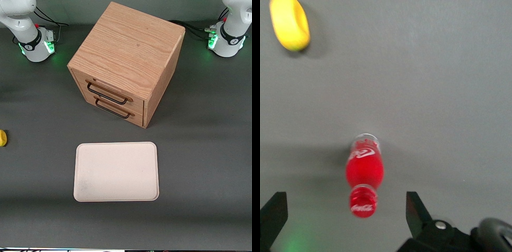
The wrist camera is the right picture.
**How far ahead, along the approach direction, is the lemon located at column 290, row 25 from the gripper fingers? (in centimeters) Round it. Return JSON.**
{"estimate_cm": 15}

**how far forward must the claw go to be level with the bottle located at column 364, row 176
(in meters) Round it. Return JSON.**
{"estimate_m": 0.09}

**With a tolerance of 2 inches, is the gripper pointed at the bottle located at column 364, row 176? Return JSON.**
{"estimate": true}

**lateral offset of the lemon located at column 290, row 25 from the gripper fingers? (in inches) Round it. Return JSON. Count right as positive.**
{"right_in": -3}

